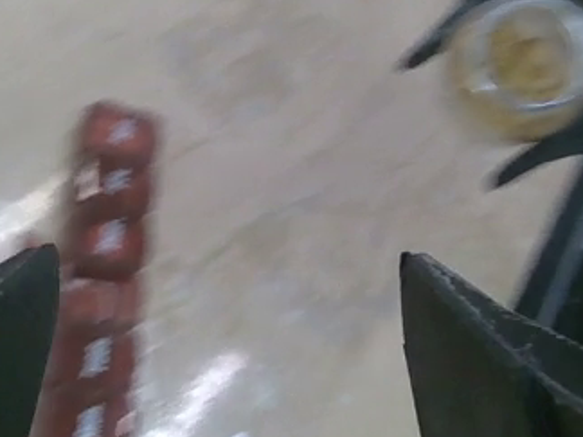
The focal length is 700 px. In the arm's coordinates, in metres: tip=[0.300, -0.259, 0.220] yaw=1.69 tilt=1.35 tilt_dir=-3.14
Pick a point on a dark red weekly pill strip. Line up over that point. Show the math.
Dark red weekly pill strip: pixel (83, 425)
Going straight down, the gripper lands at: (26, 398)
Error right in the image ≈ 0.021 m
Error up in the image ≈ -0.013 m
Image right, in the arm's axes = (cos(yaw), sin(yaw)) = (cos(1.69), sin(1.69)) = (-0.119, 0.993)
Image up, in the arm's axes = (-sin(yaw), cos(yaw)) = (-0.993, -0.119)
Move = error right * image right + error up * image up = 0.021 * (-0.119, 0.993) + (-0.013) * (-0.993, -0.119) = (0.010, 0.022) m
Goal = tip + move = (0.300, -0.259) + (0.010, 0.022) = (0.310, -0.237) m
Length of the move = sqrt(0.010^2 + 0.022^2) = 0.024 m
Already lined up (within 0.02 m)? 0.024 >= 0.02, so no
